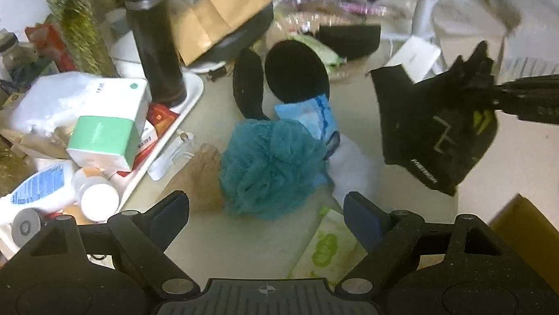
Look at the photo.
<question>To tow the box @ x=104, y=139 further from the centre of the photo, which side of it should the rope be tied to, left or right?</question>
<answer>left</answer>
<question>After spinning the image a full circle, would the box @ x=104, y=139 lie right or left of centre?</question>
<answer>left</answer>
